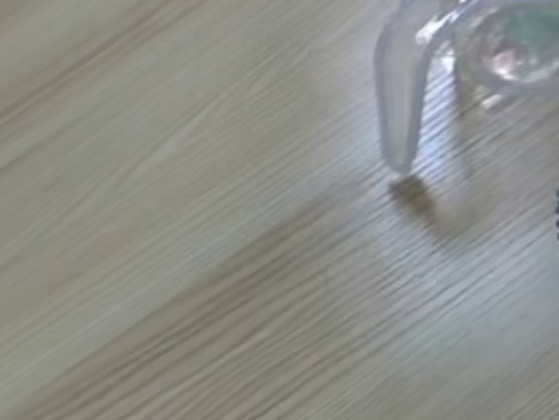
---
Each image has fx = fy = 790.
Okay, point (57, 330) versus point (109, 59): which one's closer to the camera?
Point (57, 330).

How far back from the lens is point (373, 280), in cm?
37.2 cm.

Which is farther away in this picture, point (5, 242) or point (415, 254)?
Point (5, 242).

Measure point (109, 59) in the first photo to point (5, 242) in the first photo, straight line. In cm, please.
13.1 cm.

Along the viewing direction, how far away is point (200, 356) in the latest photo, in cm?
37.3 cm.

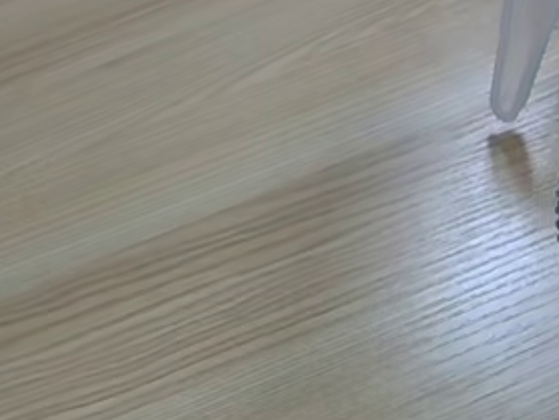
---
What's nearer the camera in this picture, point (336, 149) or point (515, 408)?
Point (515, 408).

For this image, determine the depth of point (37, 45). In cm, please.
49.5 cm.

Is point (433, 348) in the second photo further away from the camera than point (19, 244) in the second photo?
No.

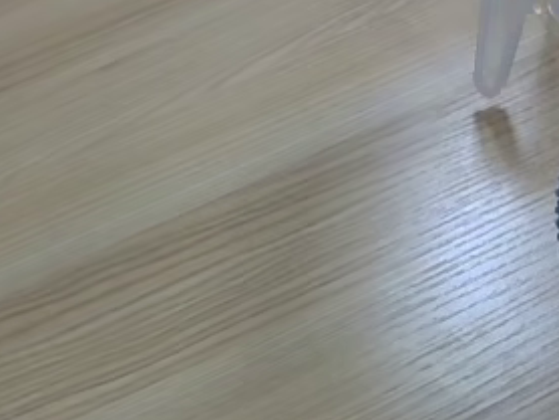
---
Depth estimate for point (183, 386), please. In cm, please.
34.7 cm.

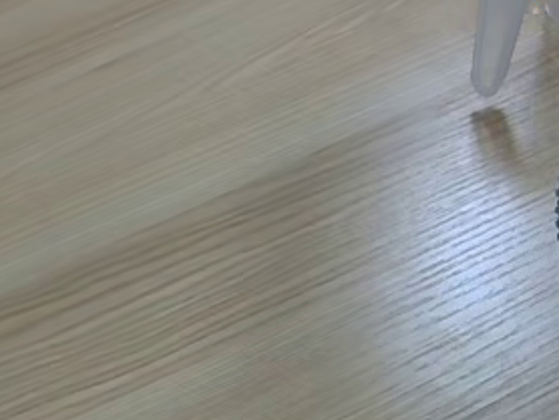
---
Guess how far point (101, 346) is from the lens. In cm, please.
36.5 cm.

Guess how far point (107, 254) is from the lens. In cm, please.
39.7 cm.

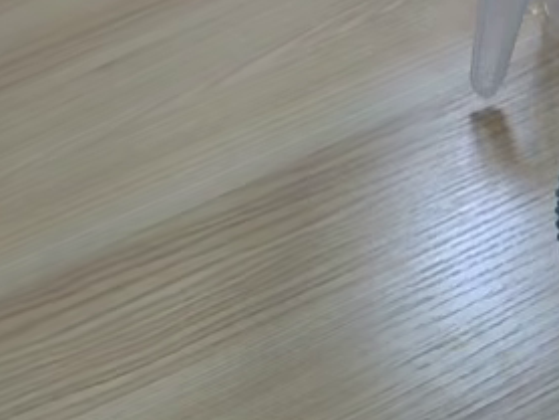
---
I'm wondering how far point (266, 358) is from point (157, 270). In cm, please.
7.3 cm.

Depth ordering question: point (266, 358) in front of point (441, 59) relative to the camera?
Yes.

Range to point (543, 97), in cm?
41.3 cm.

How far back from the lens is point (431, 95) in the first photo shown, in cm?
40.9 cm.

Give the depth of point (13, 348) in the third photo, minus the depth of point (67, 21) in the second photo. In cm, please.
-13.2 cm.

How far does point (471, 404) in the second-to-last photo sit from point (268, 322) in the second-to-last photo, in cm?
9.0 cm.

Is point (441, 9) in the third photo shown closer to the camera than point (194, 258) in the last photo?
No.

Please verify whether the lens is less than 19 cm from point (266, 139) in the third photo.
No.

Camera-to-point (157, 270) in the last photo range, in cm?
38.6 cm.

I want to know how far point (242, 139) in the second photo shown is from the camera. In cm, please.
41.9 cm.

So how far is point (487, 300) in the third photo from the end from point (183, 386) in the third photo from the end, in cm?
13.5 cm.

